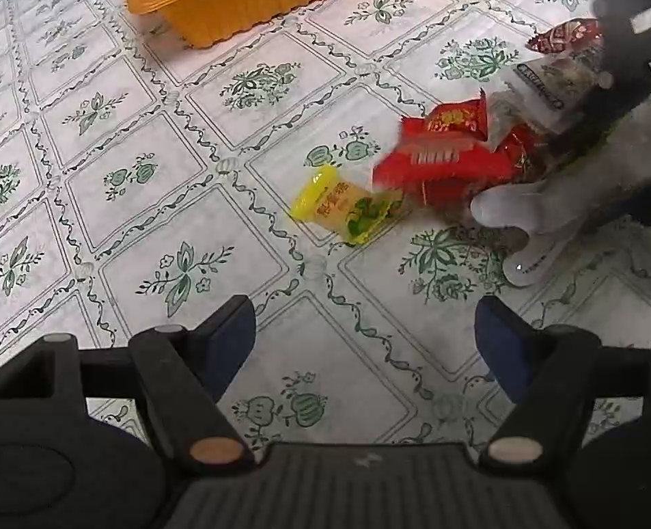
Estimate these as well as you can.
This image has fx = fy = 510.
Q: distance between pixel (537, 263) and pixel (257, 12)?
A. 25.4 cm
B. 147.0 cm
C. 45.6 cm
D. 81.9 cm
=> A.
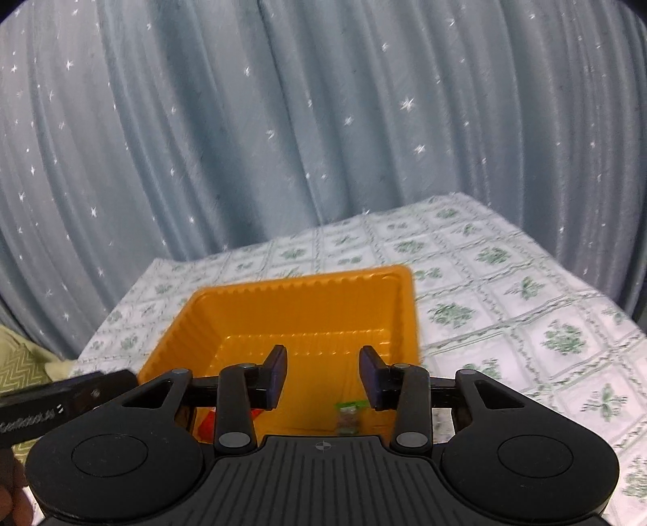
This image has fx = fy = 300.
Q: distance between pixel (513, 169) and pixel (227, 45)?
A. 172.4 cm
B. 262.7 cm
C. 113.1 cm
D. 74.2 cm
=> D.
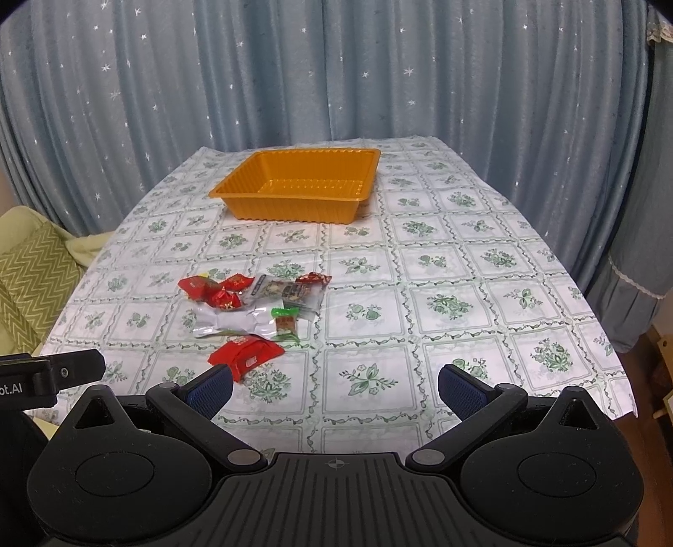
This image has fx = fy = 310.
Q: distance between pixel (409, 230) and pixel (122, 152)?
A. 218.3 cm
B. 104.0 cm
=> B.
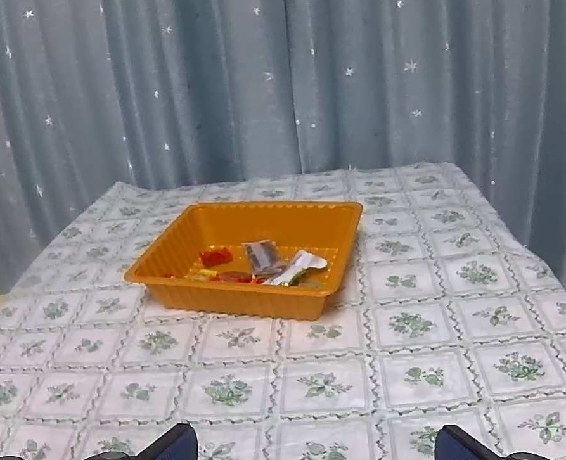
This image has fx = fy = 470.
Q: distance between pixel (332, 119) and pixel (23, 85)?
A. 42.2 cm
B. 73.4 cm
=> B.
